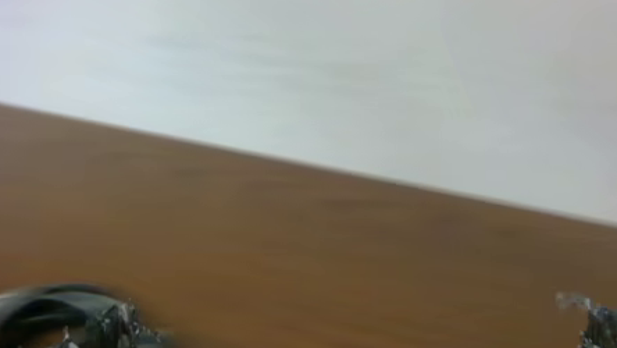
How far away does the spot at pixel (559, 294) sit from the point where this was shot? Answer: around 412 mm
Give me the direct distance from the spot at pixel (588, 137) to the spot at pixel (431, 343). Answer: around 353 mm
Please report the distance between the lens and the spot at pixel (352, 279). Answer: around 421 mm
